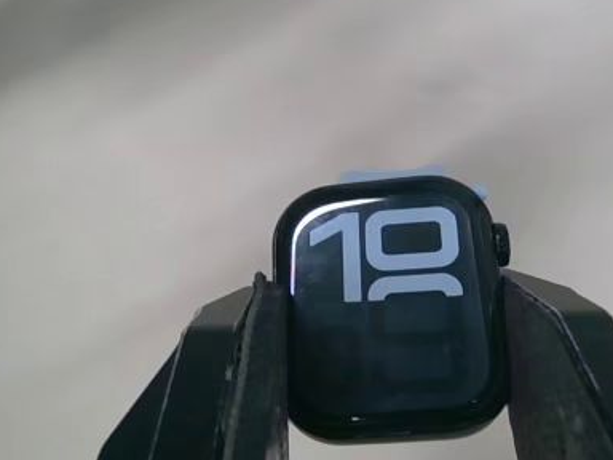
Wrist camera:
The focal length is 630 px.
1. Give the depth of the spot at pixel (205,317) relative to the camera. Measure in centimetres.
It's roughly 8.8 cm from the lens.
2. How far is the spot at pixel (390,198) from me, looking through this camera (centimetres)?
I'd say 10.2 cm.
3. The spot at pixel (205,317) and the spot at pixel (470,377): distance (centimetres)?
Straight line: 3.8 cm.
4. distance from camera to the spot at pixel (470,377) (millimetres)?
About 87 mm.
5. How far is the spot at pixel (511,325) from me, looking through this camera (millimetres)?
Roughly 90 mm from the viewpoint.
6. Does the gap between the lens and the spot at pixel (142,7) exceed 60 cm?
No
